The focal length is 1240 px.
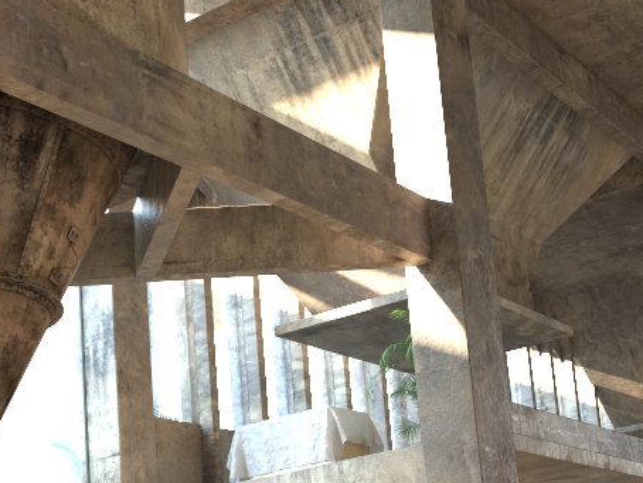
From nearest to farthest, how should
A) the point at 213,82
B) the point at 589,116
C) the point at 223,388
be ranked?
1. the point at 213,82
2. the point at 589,116
3. the point at 223,388

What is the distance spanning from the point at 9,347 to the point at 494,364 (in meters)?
4.73

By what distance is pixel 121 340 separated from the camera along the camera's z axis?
14.6 metres

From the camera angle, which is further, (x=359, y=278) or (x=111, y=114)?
(x=359, y=278)

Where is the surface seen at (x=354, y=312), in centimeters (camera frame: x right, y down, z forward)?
(41, 86, 1519)

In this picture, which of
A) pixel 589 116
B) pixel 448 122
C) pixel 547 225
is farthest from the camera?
pixel 547 225

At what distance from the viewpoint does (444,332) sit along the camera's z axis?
11850mm

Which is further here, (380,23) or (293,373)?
(293,373)

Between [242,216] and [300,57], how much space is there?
3.28 m

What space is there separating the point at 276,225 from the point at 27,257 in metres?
3.20

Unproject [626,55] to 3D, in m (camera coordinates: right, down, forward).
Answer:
(3.96, -2.39, 16.34)

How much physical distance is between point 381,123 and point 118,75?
241 inches

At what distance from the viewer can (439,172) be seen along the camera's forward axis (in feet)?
40.4

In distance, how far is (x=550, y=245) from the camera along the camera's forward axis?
21422 millimetres

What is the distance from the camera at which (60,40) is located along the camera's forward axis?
8.73 metres

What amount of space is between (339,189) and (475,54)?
5.02 metres

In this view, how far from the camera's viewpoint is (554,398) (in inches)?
922

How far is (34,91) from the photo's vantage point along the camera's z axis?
8433 millimetres

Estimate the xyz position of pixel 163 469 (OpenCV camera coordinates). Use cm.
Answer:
(-187, 269, 1469)

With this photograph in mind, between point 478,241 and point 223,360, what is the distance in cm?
2426

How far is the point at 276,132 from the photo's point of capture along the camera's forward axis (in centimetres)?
1051

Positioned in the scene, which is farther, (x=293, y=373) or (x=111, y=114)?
(x=293, y=373)
